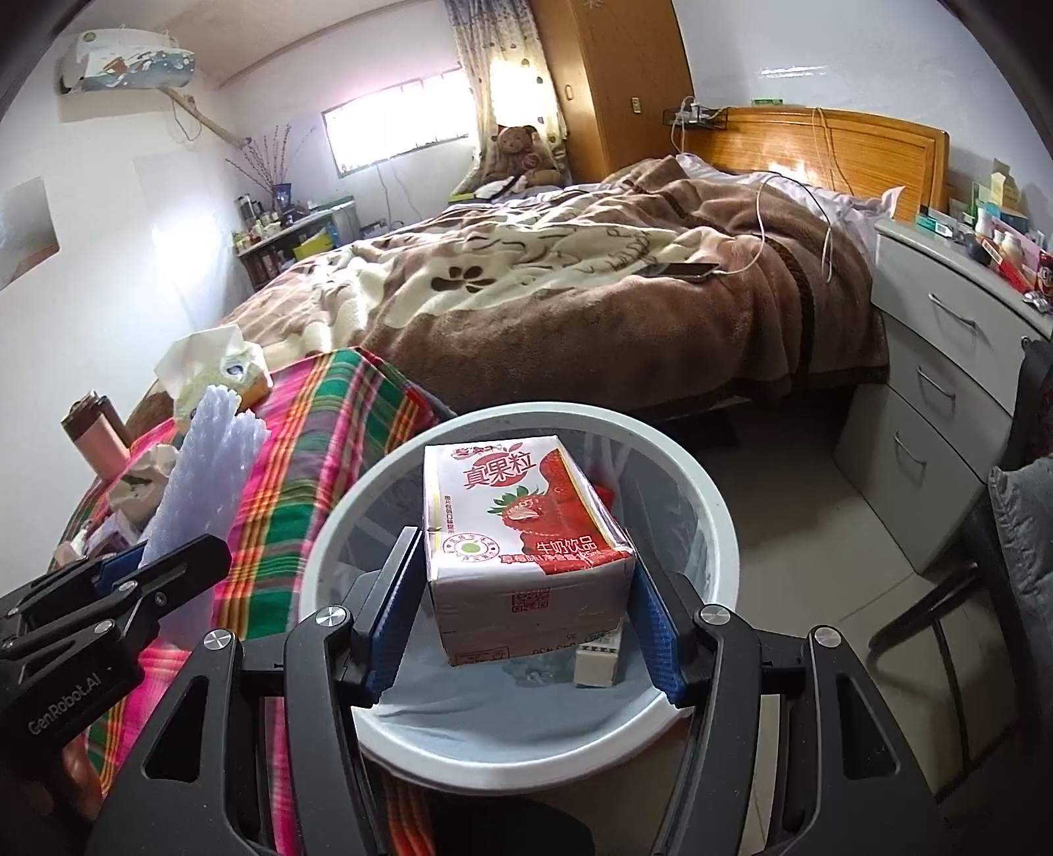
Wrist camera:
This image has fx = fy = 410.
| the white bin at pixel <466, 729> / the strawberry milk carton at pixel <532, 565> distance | 14.8 cm |
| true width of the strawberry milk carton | 5.2 cm |
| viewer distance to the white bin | 17.3 cm |
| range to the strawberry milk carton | 9.5 cm |
